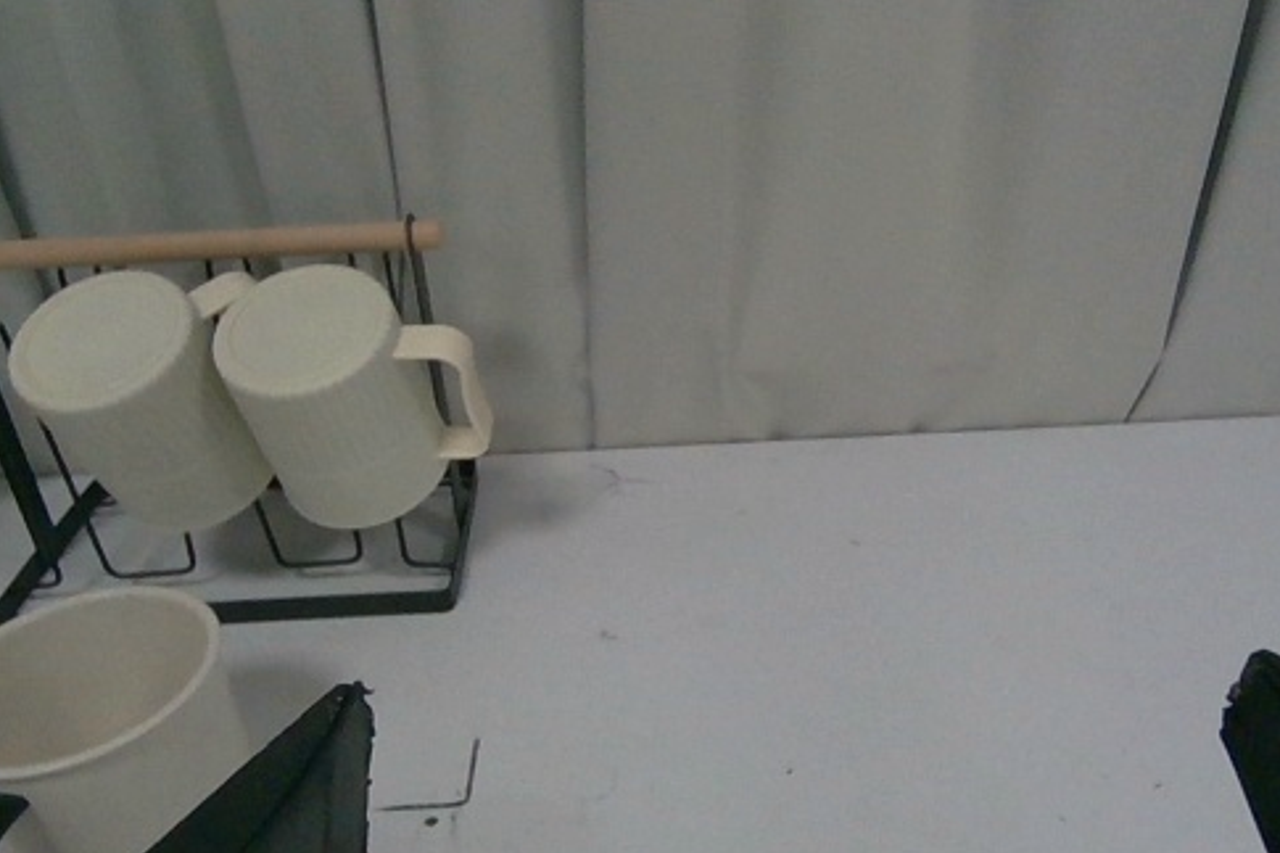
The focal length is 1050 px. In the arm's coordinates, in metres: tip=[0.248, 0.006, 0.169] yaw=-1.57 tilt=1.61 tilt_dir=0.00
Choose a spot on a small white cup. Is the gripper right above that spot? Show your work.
Small white cup: at (93, 711)
Going straight down, the gripper lands: below the image
Offset right in the image ≈ -0.235 m
Offset up in the image ≈ 0.229 m
Image right, in the arm's axes = (cos(yaw), sin(yaw)) = (cos(-1.57), sin(-1.57)) = (0.001, -1.000)
Image up, in the arm's axes = (-sin(yaw), cos(yaw)) = (1.000, 0.001)
Move = offset right × image right + offset up × image up = -0.235 × (0.001, -1.000) + 0.229 × (1.000, 0.001) = (0.229, 0.235) m
New position = tip + move = (0.248, 0.006) + (0.229, 0.235) = (0.477, 0.241) m
Length of the move = √(0.229² + 0.235²) = 0.328 m
Lined up (within 0.02 m)? 0.328 ≥ 0.02, so no
